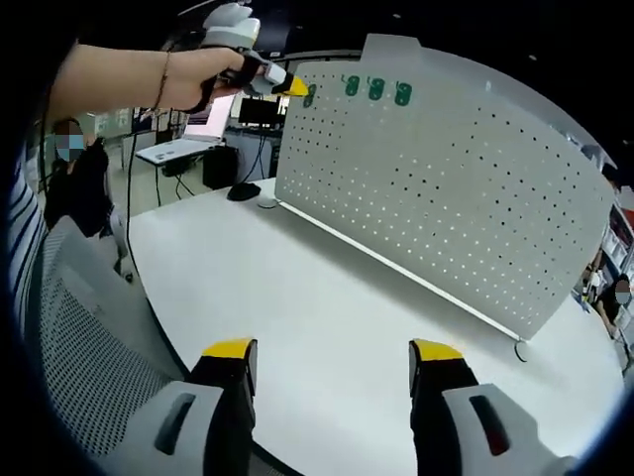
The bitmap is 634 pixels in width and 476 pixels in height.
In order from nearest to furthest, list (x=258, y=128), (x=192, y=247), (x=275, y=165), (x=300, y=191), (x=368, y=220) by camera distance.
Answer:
(x=192, y=247) < (x=368, y=220) < (x=300, y=191) < (x=275, y=165) < (x=258, y=128)

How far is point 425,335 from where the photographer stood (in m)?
0.270

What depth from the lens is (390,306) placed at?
311mm

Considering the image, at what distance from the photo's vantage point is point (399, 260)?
39.0 cm

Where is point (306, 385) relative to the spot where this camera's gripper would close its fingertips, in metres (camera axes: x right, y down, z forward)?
(-0.035, 0.095, 0.058)

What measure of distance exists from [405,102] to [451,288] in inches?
13.44

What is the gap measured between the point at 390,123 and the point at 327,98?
5.85 inches

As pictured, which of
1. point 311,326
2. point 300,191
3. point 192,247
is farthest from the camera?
point 300,191

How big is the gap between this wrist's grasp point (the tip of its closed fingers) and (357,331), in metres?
0.150

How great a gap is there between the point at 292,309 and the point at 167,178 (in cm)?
340.5

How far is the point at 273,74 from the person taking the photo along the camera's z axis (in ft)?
0.631

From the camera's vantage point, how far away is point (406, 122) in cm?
29.1

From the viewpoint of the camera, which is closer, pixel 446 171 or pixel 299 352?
pixel 299 352

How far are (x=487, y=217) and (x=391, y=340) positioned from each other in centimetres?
24.3

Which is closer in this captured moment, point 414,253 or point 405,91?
point 405,91

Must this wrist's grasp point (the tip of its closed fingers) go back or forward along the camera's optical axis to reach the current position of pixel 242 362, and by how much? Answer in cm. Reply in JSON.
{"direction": "back", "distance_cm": 5.0}

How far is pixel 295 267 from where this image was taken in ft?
1.140

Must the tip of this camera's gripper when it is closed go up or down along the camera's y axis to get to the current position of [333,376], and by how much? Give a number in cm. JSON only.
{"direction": "down", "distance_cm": 9.3}

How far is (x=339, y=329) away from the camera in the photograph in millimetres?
259

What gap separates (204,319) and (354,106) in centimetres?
42.3

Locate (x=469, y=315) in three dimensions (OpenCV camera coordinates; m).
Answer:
(0.268, 0.138, 0.319)

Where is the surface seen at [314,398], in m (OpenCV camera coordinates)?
(-0.015, 0.160, 0.174)

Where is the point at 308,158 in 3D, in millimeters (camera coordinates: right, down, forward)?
(-45, -189, 435)

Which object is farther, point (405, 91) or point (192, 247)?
point (192, 247)

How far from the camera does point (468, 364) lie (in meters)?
0.226

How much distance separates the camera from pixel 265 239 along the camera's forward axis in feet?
1.294

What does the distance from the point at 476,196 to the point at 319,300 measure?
0.295 m
